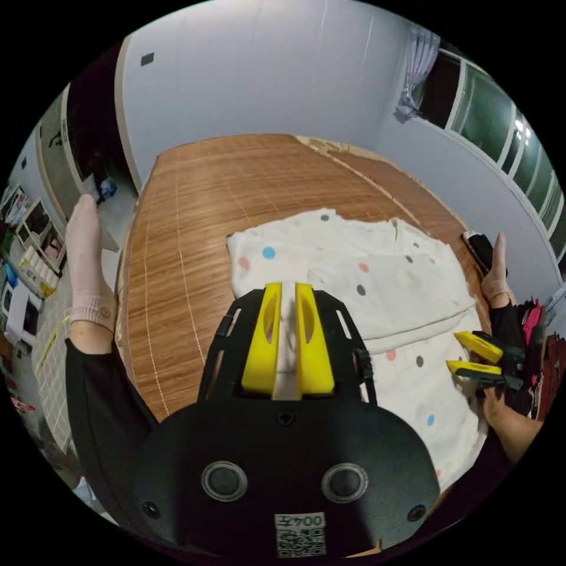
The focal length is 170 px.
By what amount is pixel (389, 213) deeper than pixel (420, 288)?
7.2 in

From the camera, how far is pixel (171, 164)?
22.1 in

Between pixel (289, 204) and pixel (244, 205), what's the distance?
4.9 in

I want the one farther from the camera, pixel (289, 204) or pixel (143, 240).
pixel (289, 204)

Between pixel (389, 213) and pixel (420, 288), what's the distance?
13.3 in

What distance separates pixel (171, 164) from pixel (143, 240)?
23.3 in

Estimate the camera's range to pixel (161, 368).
7.6 in

